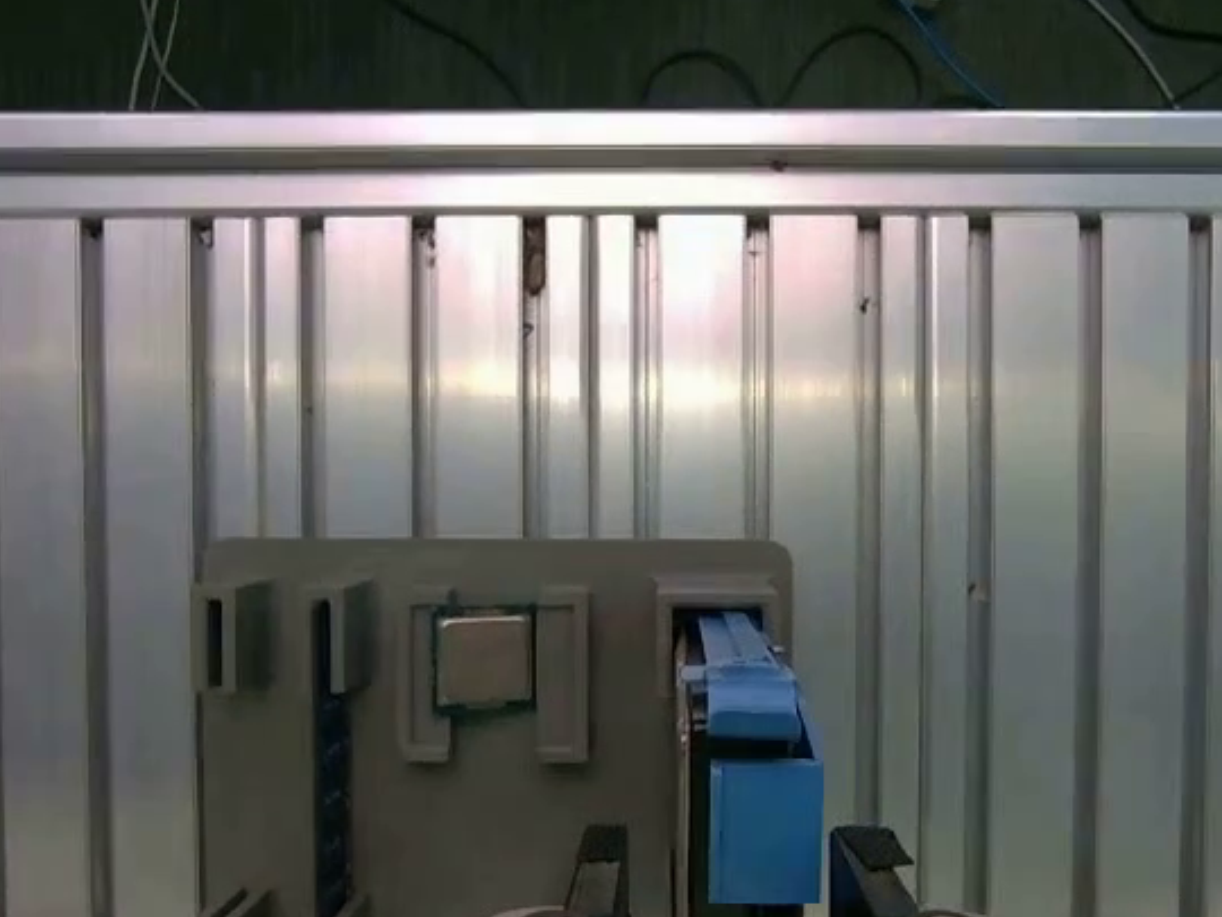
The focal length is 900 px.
> Can the hand, opened 0.58 inches, get around the processor chip? Answer yes or no.
no
